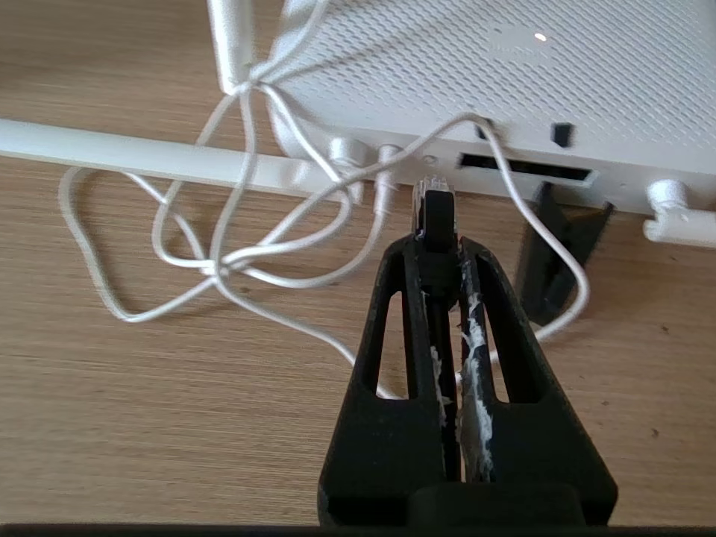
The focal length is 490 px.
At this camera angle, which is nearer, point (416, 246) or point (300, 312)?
point (416, 246)

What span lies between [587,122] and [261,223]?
153 mm

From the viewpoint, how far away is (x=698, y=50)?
22.0 cm

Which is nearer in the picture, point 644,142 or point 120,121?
point 644,142

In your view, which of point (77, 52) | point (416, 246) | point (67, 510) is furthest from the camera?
point (77, 52)

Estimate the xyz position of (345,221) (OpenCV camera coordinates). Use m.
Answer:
(-0.005, -0.021, 0.213)

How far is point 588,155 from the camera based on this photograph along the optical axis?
0.653 ft

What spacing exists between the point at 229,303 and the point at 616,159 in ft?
0.583

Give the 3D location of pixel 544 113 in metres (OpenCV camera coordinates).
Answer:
(0.082, -0.068, 0.207)

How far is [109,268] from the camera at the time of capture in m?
0.222

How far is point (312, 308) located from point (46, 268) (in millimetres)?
117

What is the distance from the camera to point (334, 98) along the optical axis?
21.5 cm

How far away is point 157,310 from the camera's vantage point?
8.14 inches

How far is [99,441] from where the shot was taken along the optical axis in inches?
7.39

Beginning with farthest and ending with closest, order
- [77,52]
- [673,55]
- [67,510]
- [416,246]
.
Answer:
[77,52] → [673,55] → [67,510] → [416,246]

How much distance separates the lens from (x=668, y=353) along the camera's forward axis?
0.201m

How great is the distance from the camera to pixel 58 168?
244 mm

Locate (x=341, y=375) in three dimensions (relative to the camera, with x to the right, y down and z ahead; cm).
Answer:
(-0.6, 4.4, 19.8)

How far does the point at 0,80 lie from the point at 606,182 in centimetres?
30.8

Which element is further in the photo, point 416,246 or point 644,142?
point 644,142

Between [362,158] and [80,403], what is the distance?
0.494ft

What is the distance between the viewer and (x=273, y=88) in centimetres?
21.9

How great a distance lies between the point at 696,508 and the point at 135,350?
23.1cm
